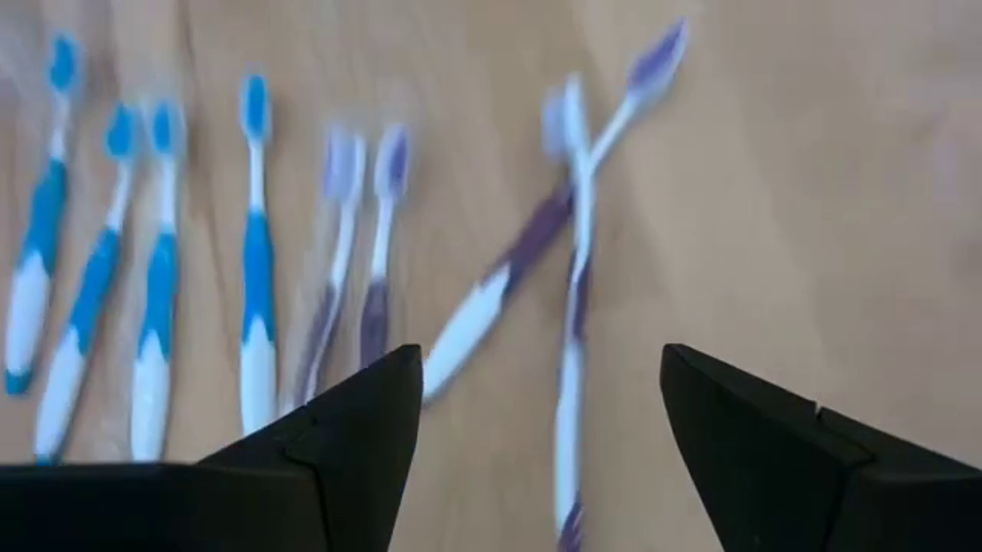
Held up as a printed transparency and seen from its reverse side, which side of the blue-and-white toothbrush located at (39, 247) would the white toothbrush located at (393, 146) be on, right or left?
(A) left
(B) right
A
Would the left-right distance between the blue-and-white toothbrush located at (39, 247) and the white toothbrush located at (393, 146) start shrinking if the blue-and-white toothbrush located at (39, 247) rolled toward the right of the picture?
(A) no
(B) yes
B
